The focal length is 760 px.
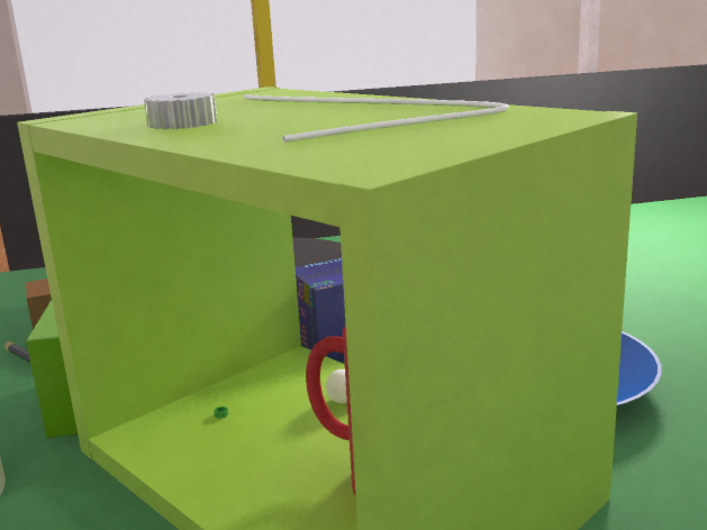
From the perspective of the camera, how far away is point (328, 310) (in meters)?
0.692

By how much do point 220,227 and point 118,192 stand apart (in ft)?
0.312

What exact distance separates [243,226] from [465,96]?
650 mm

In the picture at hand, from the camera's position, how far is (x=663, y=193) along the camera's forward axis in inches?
51.44

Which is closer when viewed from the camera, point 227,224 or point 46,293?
point 227,224

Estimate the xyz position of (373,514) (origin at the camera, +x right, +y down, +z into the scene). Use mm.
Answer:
(9, 110, 336)

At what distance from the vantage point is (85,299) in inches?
21.66

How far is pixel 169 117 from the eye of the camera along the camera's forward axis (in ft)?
1.473

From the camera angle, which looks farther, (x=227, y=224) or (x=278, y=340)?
(x=278, y=340)

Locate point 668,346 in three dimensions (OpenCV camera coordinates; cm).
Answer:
(29.4, 7.6, 70.9)

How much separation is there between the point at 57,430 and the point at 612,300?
43.7cm

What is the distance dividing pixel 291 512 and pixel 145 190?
25.6 centimetres

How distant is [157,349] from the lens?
602 millimetres

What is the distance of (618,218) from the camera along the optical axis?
42.9 centimetres

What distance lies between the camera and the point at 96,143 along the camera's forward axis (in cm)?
43.4

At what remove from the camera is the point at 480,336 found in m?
0.354

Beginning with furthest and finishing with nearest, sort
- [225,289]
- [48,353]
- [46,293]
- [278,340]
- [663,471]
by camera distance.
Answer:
[46,293], [278,340], [225,289], [48,353], [663,471]
